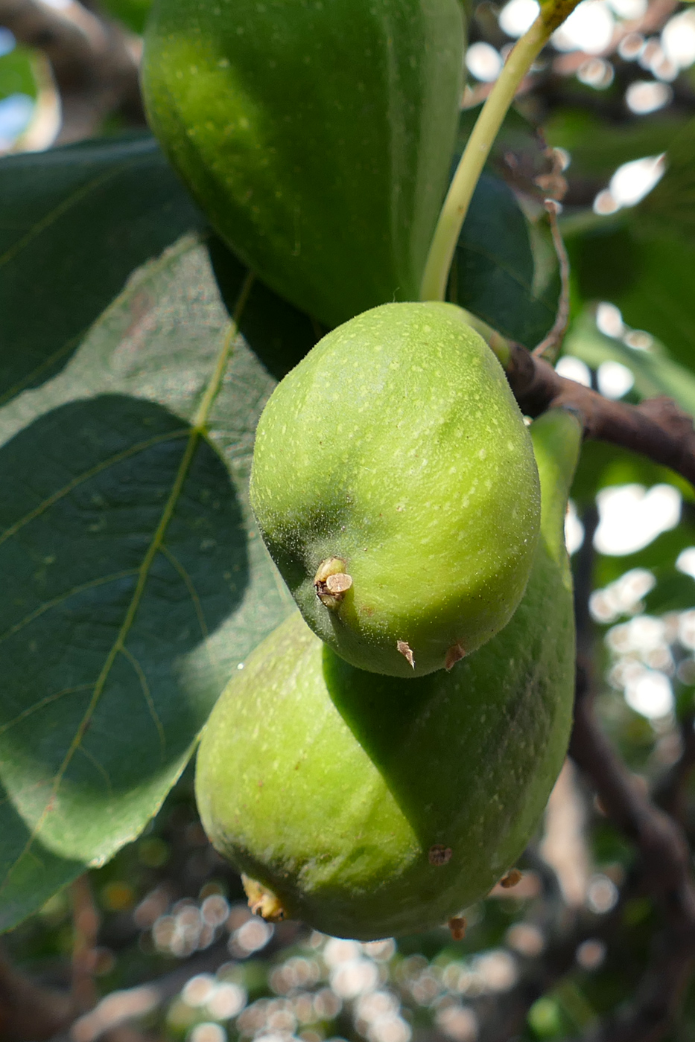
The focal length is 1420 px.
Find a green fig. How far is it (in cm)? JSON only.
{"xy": [397, 755], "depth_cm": 16.6}
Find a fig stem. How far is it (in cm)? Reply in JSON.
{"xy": [481, 150], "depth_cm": 18.8}
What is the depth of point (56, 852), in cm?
19.5
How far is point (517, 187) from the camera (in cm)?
24.4
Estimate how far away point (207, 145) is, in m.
0.192
